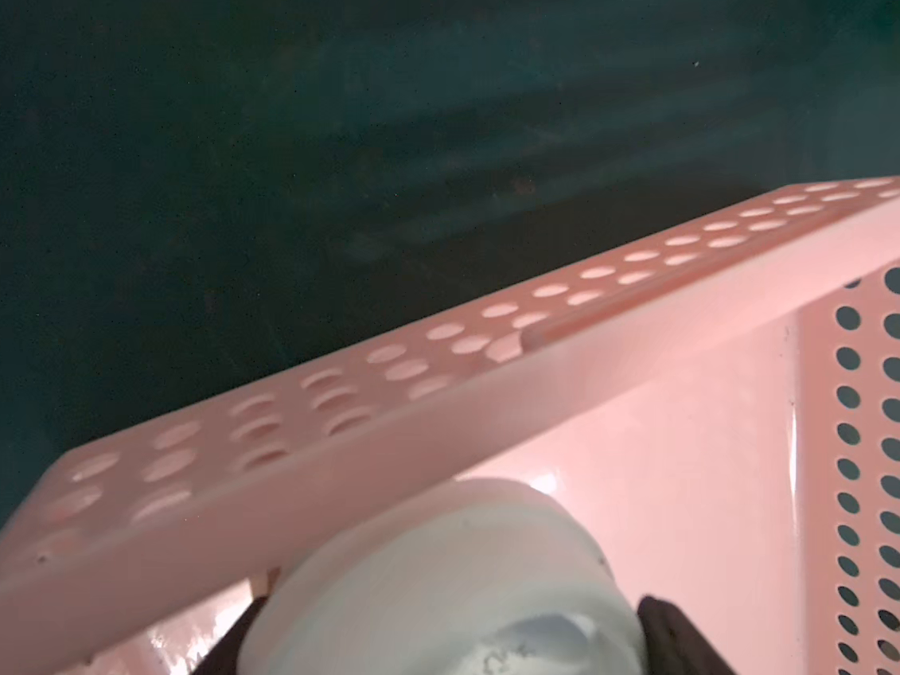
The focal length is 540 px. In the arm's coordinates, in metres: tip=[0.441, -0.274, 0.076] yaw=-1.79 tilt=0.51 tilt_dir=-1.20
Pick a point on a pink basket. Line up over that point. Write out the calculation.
Pink basket: pixel (798, 392)
Going straight down, the gripper lands at: (464, 632)
Gap right in the image ≈ 0.167 m
Gap up in the image ≈ 0.005 m
Image right, in the arm's axes = (cos(yaw), sin(yaw)) = (cos(-1.79), sin(-1.79)) = (-0.217, -0.976)
Image up, in the arm's axes = (-sin(yaw), cos(yaw)) = (0.976, -0.217)
Move = gap right × image right + gap up × image up = 0.167 × (-0.217, -0.976) + 0.005 × (0.976, -0.217) = (-0.031, -0.164) m
Target = tip + move = (0.441, -0.274) + (-0.031, -0.164) = (0.410, -0.438) m
Length of the move = √((-0.031)² + (-0.164)²) = 0.167 m
Already lined up (within 0.02 m)? 0.167 ≥ 0.02, so no
